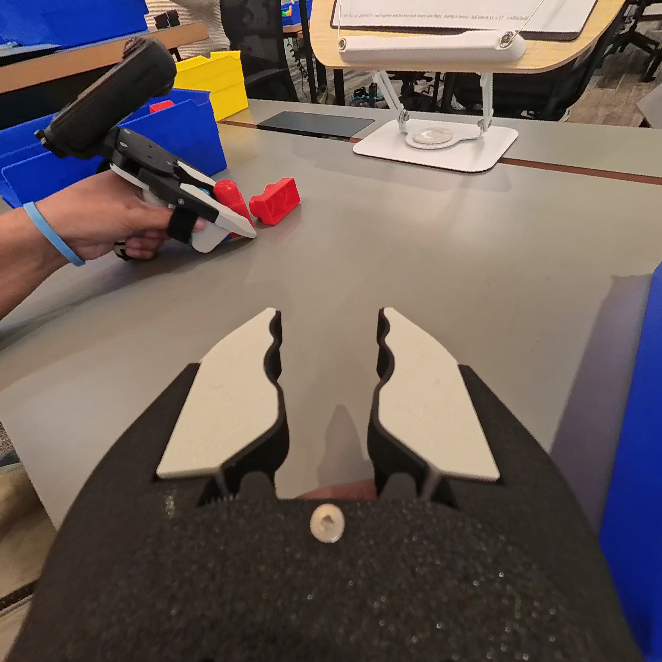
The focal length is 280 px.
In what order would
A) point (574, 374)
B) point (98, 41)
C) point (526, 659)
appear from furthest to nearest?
point (98, 41) > point (574, 374) > point (526, 659)

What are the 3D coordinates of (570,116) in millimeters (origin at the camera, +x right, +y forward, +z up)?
(1913, 2219, 1712)

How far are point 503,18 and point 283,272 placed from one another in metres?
0.332

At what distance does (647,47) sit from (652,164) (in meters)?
4.437

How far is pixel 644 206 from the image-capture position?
296 mm

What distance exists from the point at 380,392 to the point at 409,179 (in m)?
0.402

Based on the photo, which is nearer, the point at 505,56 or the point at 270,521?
the point at 270,521

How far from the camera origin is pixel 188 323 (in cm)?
26.7

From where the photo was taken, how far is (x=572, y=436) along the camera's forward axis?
0.169 meters

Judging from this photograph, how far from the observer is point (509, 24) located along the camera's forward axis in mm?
274

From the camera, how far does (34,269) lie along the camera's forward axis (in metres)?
0.264

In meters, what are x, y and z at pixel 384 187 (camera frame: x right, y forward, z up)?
(0.075, 0.387, 0.200)

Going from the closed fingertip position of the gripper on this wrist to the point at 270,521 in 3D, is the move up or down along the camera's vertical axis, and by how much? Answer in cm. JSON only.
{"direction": "down", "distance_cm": 4.3}

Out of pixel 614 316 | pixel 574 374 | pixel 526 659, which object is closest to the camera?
pixel 526 659

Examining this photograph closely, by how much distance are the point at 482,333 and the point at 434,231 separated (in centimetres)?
14.4

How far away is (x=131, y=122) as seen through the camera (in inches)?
14.06

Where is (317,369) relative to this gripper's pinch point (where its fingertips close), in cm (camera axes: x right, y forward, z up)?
(-1.0, 7.6, -4.0)

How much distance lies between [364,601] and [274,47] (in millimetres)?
1749

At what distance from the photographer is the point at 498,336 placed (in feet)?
0.719

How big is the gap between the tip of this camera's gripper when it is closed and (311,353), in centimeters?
9.1

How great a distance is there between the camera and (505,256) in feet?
0.897

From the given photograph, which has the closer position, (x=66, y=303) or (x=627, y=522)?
(x=627, y=522)

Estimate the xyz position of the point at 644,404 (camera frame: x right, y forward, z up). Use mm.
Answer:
(175, 155, -41)

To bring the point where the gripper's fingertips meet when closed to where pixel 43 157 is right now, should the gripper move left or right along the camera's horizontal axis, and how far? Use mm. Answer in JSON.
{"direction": "left", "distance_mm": 320}

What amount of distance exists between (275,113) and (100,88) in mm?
557

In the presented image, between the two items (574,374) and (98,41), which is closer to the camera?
(574,374)

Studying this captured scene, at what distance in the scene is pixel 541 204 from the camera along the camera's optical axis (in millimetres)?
319
